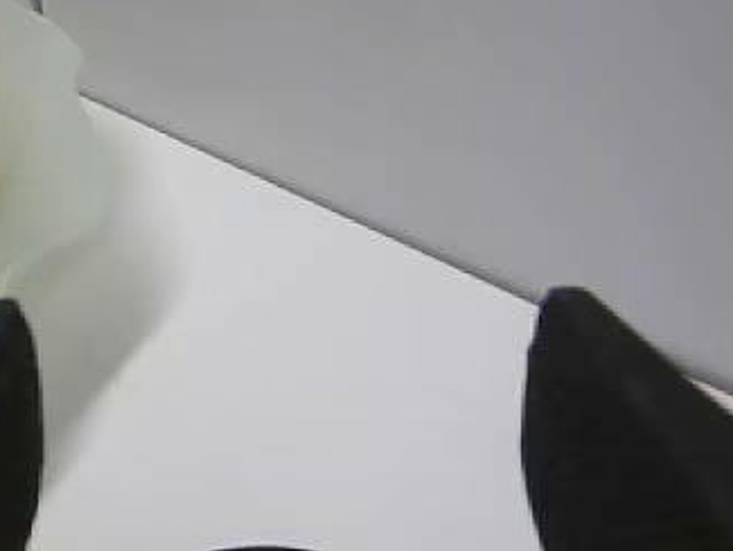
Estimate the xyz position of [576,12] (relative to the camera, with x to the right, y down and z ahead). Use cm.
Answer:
(5.1, -6.4, 26.8)

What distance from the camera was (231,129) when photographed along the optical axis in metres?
0.369

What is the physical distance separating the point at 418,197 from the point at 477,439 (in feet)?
0.255

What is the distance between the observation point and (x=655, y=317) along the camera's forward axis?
0.324m

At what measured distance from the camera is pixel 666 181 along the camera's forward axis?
289mm

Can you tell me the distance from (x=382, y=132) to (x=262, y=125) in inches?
1.89

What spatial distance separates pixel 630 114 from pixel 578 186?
3.1 centimetres

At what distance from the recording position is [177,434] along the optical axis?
1.003ft

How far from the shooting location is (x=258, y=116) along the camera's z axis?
1.174ft

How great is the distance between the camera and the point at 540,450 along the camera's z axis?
120 millimetres

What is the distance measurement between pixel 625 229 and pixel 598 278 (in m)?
0.023

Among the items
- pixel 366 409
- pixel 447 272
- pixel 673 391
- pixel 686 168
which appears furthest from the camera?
pixel 447 272

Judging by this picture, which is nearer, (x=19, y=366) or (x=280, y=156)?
(x=19, y=366)

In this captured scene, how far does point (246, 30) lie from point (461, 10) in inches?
3.10

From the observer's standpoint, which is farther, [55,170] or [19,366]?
[55,170]

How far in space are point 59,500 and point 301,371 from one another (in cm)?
7.4

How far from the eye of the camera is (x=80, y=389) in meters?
0.314

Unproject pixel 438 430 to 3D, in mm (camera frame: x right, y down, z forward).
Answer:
(19, 42, 310)

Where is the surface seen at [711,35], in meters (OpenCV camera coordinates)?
(0.079, -0.055, 0.254)

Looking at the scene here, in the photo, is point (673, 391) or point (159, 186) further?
point (159, 186)

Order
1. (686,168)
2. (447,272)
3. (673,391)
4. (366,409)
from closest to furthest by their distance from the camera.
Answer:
(673,391) < (686,168) < (366,409) < (447,272)

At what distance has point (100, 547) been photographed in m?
0.284

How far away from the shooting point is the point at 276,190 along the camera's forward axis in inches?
14.53
